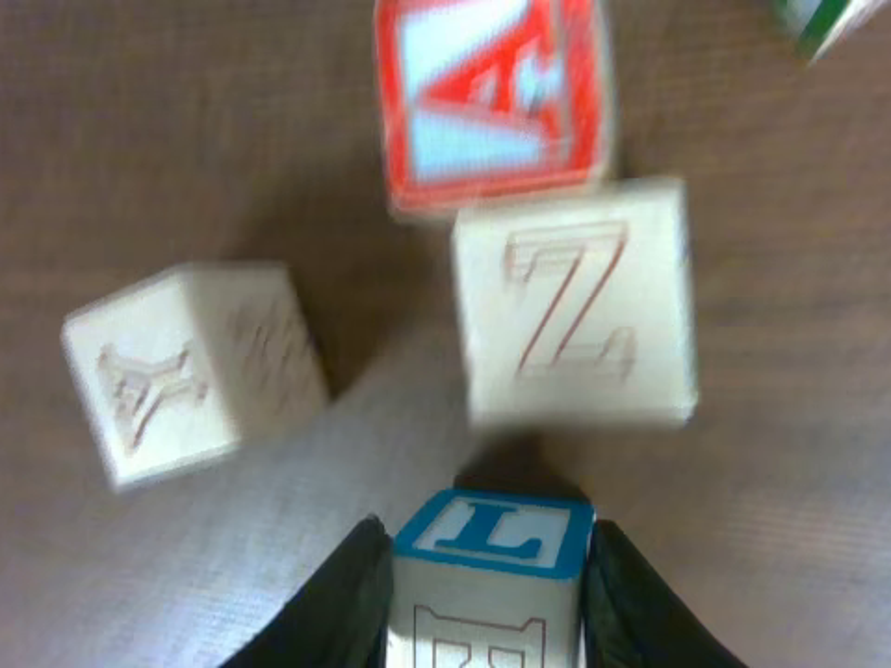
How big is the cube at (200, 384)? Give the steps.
True span ≈ 3.1 cm
Endpoints: (161, 274), (226, 454)
Span in the image = √((226 - 161)² + (454 - 274)²) = 191 px
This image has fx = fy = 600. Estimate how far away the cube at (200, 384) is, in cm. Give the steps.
Distance = focal length × true span / span in the image = 600 × 3.1 / 191 = 9.7 cm
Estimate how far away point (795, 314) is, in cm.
10.1
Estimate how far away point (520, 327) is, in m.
0.082
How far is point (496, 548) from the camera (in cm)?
9.0
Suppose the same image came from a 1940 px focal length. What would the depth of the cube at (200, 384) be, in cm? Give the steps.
Distance = focal length × true span / span in the image = 1940 × 3.1 / 191 = 31.5 cm
